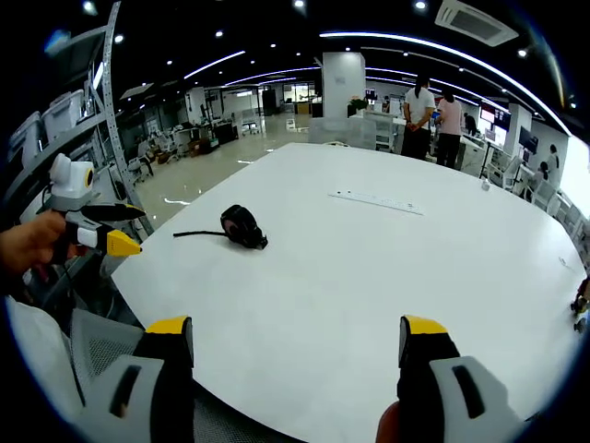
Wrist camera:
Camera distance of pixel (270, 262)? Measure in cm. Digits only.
39.0
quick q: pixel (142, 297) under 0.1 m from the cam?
no
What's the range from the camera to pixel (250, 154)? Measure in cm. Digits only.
363.8
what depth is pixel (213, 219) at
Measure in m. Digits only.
0.530
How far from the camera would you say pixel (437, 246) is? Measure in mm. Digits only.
386
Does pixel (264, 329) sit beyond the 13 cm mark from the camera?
yes
